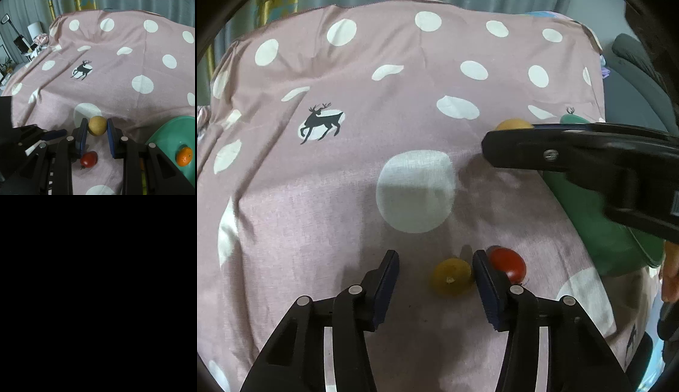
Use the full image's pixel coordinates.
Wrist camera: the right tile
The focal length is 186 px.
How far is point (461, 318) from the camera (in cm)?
10.9
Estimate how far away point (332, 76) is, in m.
0.28
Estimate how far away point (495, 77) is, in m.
0.35
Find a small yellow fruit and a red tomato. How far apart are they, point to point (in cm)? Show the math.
Small yellow fruit: at (452, 276), depth ≈ 10.4 cm
Red tomato: at (508, 264), depth ≈ 11.3 cm
Gap in the image plane ≈ 3.9 cm
Depth gap = 11.3 - 10.4 = 0.9 cm
Distance = sqrt(gap in the image plane^2 + depth gap^2) = sqrt(3.9^2 + 0.9^2) = 4.0 cm
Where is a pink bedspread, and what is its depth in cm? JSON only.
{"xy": [347, 196], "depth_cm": 12.6}
